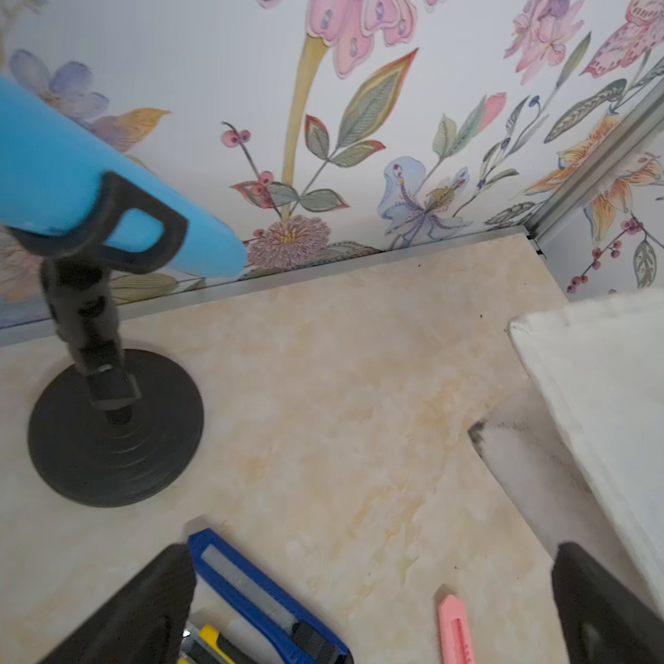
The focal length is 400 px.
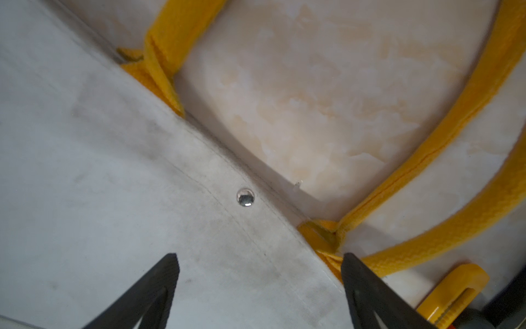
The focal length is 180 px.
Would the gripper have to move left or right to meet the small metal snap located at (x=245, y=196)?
That's left.
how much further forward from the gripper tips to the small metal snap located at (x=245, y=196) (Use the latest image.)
Around 0.038 m forward.
